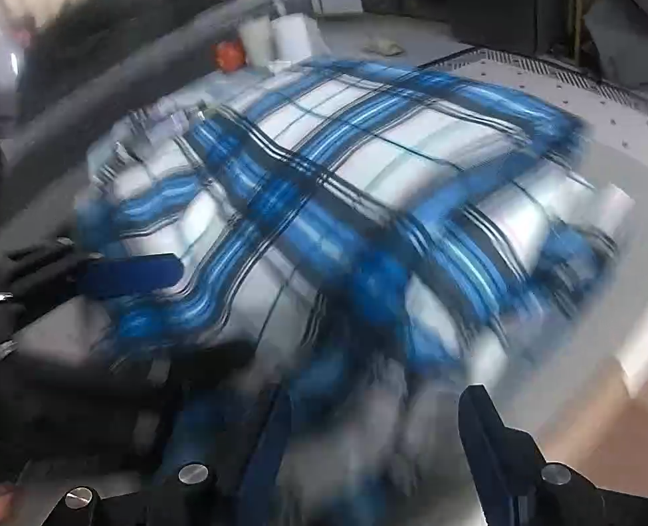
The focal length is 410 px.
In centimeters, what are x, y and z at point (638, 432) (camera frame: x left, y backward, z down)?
(-14.3, -13.8, 7.8)

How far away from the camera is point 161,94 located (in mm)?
1421

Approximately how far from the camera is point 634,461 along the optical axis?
13.1 cm

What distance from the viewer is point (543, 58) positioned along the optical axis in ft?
4.932

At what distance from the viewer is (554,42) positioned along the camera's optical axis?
1444 mm

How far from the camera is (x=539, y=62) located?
58.45 inches

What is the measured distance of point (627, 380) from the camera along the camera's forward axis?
0.491 feet

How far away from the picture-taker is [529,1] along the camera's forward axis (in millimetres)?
1336

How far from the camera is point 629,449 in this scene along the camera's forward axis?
0.135 meters

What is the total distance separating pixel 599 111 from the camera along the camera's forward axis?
1170 mm
